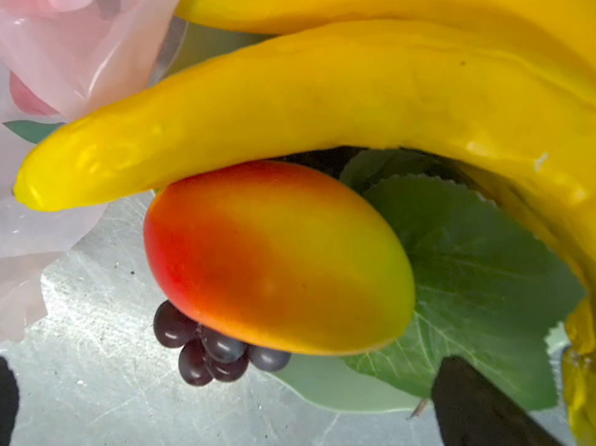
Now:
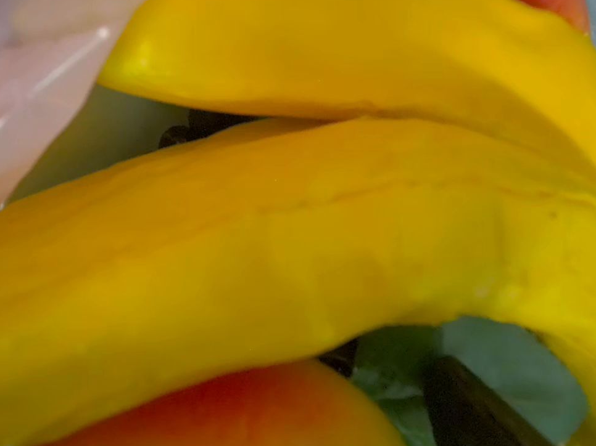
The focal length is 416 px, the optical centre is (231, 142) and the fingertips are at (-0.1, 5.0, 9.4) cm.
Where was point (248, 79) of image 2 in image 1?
[266, 4]
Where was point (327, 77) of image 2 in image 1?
out of view
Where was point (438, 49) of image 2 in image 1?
out of view
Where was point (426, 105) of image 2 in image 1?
[402, 12]
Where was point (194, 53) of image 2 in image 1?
out of view
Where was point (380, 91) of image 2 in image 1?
[363, 4]
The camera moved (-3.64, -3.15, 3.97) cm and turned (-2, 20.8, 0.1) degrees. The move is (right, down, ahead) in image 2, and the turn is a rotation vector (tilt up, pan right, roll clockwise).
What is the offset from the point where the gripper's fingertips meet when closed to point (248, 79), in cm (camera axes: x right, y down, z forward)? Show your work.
In image 1: (266, 4)
Lens distortion: small
Without the rotation = (266, 4) rotated by (2, -20.8, -0.1) degrees = (111, -18)
Shift in x = 111 - 248 = -137 px
Pixels from centre = 111 - 231 = -120 px
Depth = (focal length · move right - pixels from centre · move ahead) / shift = (416 · (-3.64) - (-120) · 3.97) / (-137) = (-1514.24 - (-476.4)) / (-137) = -1037.84 / (-137) = 7.6 cm
Right of the camera = (x - centre x) · depth / focal length = (248 - 231) · 7.6 / 416 = 0.3 cm
Down from the camera = (y - centre y) · depth / focal length = (79 - 142) · 7.6 / 416 = -1.2 cm
From the fingertips = (right, down, depth) - fingertips = (0.3, -1.2, 7.6) - (-0.1, 5.0, 9.4) = (0.4, -6.2, -1.8) cm
Is that point where the fingertips would close? no
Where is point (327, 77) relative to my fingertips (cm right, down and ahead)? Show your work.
In image 1: out of view, so can't triangulate
Estimated depth ≈ 7.8 cm
Right of the camera = (x - centre x) · depth / focal length = (327 - 231) · 7.8 / 416 = 1.8 cm
Down from the camera = (y - centre y) · depth / focal length = (77 - 142) · 7.8 / 416 = -1.2 cm
From the fingertips = (right, down, depth) - fingertips = (1.8, -1.2, 7.8) - (-0.1, 5.0, 9.4) = (1.9, -6.2, -1.6) cm
Is that point where the fingertips would close? no
